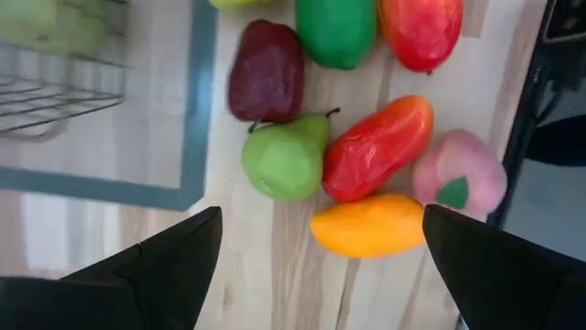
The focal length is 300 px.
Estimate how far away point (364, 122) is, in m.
0.25
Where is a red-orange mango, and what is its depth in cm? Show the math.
Pixel: (377, 146)
Edge pixels: (325, 189), (430, 105)
Size in pixels = √((430 − 325)² + (189 − 105)²) = 134 px
Real size ≈ 11.2 cm
Depth = focal length × real size ÷ size in pixels = 300 × 11.2 ÷ 134 = 25.1 cm
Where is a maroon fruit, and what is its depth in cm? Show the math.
Pixel: (266, 71)
Edge pixels: (264, 121), (269, 21)
Size in pixels = √((269 − 264)² + (121 − 21)²) = 100 px
Real size ≈ 8.0 cm
Depth = focal length × real size ÷ size in pixels = 300 × 8.0 ÷ 100 = 24.0 cm
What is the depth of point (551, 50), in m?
0.26
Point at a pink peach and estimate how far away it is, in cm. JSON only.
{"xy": [461, 172], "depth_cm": 23.6}
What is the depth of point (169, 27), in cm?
27.0
